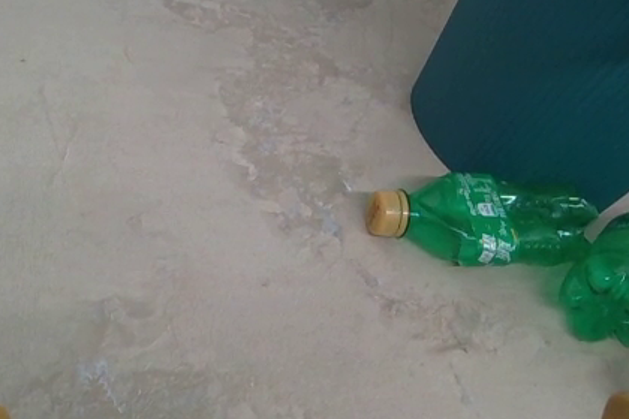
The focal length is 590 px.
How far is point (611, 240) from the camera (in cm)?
40.6
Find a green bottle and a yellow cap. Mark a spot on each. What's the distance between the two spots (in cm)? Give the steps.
Green bottle: pixel (471, 219), depth: about 38.0 cm
Yellow cap: pixel (387, 214), depth: about 37.3 cm
Offset across the image: about 5.6 cm
Depth offset = 38.0 - 37.3 = 0.7 cm
Distance = sqrt(offset across the image^2 + depth offset^2) = sqrt(5.6^2 + 0.7^2) = 5.6 cm
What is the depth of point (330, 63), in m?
0.506
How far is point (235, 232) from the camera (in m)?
0.349
